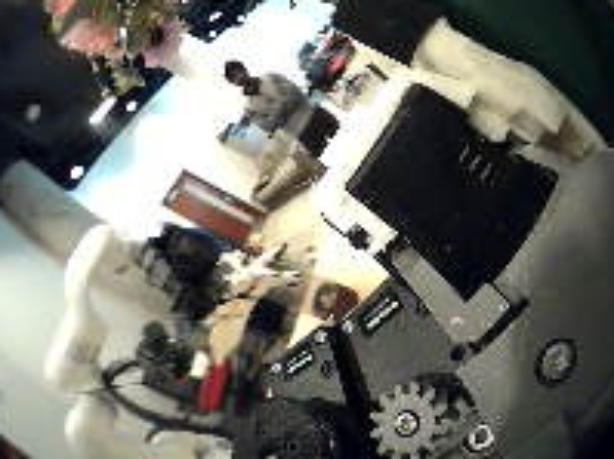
Which one is closer up, the point at (242, 149) or the point at (60, 198)?
A. the point at (60, 198) B. the point at (242, 149)

A

I'd like the distance from the camera to the point at (279, 75).
A. 1.48 meters B. 3.36 meters C. 2.23 meters

A

Which is farther away in this picture, the point at (134, 158) or the point at (100, 321)?
A. the point at (100, 321) B. the point at (134, 158)

B

I'd like the distance from the camera to the point at (251, 26).
A. 3.89 meters B. 12.21 meters C. 6.89 meters D. 2.20 meters

A

What is the distance between the camera and the point at (168, 211)?
A. 1.24 meters B. 3.83 meters C. 2.18 meters D. 0.71 meters

B

